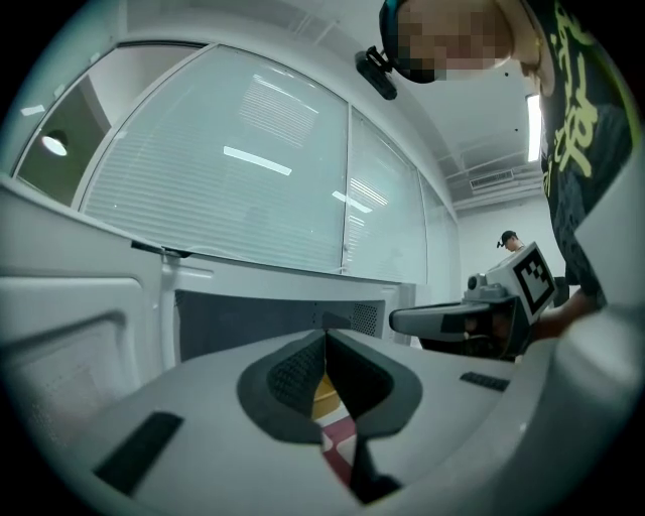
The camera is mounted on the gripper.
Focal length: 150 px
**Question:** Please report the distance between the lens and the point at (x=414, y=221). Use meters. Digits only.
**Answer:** 1.188

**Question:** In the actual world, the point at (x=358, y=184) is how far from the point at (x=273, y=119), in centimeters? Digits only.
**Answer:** 55.4

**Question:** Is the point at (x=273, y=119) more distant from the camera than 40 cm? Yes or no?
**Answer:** yes

